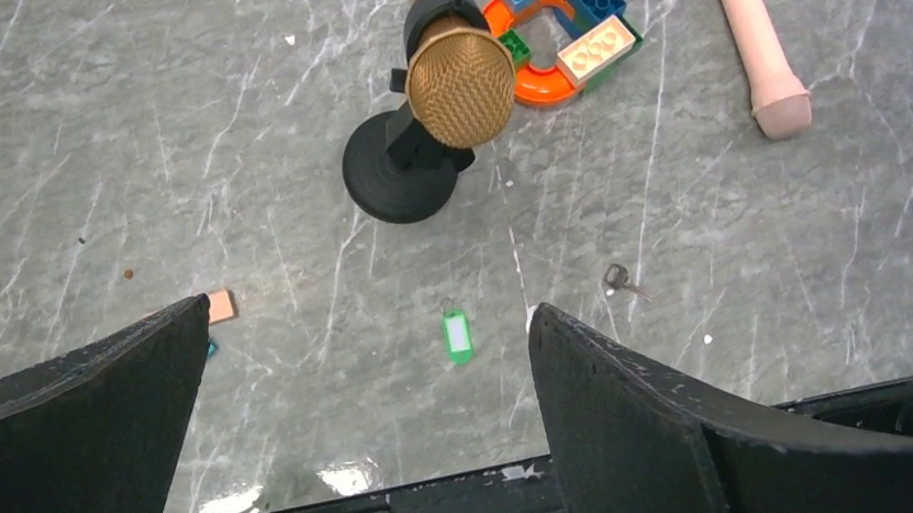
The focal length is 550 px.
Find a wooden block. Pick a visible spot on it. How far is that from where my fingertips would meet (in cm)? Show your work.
Where the fingertips would meet: pixel (368, 310), depth ≈ 14.9 cm
Wooden block: pixel (600, 47), depth ≈ 50.8 cm
Ahead = object depth − fingertip depth = 50.8 − 14.9 = 35.9 cm
Right of the fingertips ≈ 20.1 cm
Down from the fingertips ≈ -20.1 cm
Straight-line distance = √(ahead² + right² + down²) = √(35.9² + 20.1² + (-20.1)²) = 45.8 cm
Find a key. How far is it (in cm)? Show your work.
Location: (615, 279)
Opposite edges: (606, 270), (651, 299)
Apparent size = √((651 − 606)² + (299 − 270)²) = 54 px
True size ≈ 5.2 cm
Depth = focal length × true size ÷ apparent size = 550 × 5.2 ÷ 54 = 53.0 cm
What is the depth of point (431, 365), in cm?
50.4
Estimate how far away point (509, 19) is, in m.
0.545
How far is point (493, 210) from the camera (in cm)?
53.4
